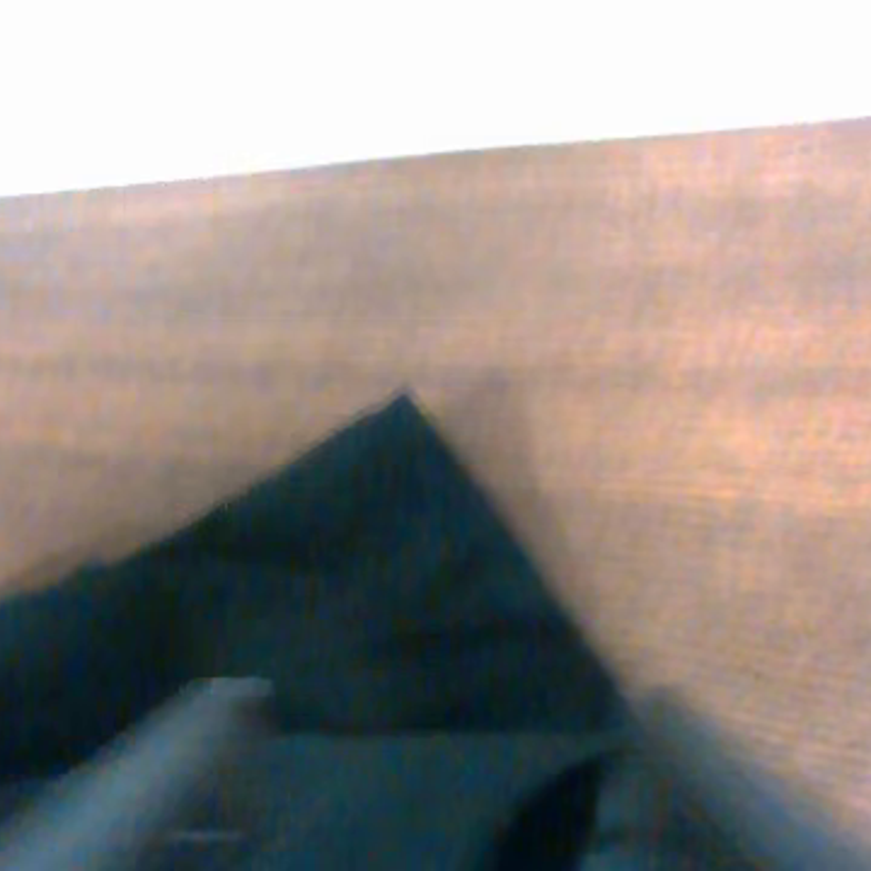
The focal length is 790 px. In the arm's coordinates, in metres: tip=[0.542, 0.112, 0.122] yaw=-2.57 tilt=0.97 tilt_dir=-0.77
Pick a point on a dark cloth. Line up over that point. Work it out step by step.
Dark cloth: at (352, 589)
Going straight down, the gripper lands at: (594, 796)
Gap right in the image: about -0.071 m
Gap up in the image: about 0.061 m
Image right, in the arm's axes = (cos(yaw), sin(yaw)) = (cos(-2.57), sin(-2.57)) = (-0.841, -0.541)
Image up, in the arm's axes = (-sin(yaw), cos(yaw)) = (0.541, -0.841)
Move = gap right * image right + gap up * image up = -0.071 * (-0.841, -0.541) + 0.061 * (0.541, -0.841) = (0.093, -0.013) m
Goal = tip + move = (0.542, 0.112) + (0.093, -0.013) = (0.635, 0.099) m
Distance to move = sqrt(0.093^2 + (-0.013)^2) = 0.094 m
Lined up before the move (within 0.02 m)? 0.094 >= 0.02, so no
